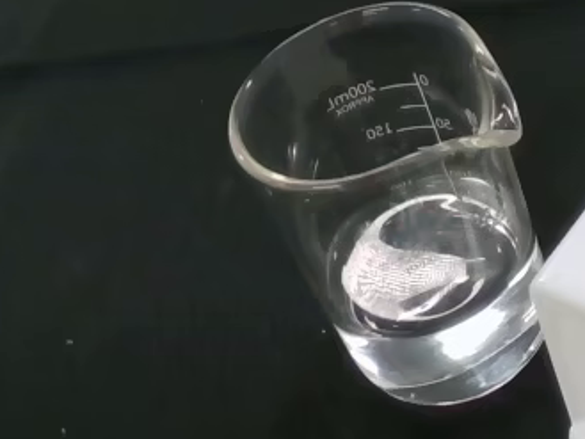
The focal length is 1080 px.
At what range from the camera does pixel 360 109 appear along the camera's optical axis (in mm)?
310

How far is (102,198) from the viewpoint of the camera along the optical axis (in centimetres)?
43.2

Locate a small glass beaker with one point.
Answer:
[393, 212]

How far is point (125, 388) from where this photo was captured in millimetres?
362

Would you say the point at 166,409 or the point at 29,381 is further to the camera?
the point at 29,381

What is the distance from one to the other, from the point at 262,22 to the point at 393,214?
0.23 meters

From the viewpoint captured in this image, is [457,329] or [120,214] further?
[120,214]

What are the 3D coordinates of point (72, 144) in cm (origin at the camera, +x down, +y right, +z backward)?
(-3.1, -9.1, -46.1)

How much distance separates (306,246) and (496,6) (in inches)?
7.55

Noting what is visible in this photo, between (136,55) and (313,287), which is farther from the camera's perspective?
(136,55)

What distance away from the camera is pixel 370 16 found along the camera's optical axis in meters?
0.29

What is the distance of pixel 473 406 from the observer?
12.21 inches

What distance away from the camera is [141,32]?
1.646 feet

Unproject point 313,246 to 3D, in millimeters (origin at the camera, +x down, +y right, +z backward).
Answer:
(7, 5, -276)

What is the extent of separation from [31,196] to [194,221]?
8.2cm

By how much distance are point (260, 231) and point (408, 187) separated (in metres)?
0.14

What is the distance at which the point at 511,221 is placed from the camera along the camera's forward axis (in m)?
0.29

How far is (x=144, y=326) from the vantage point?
377 mm
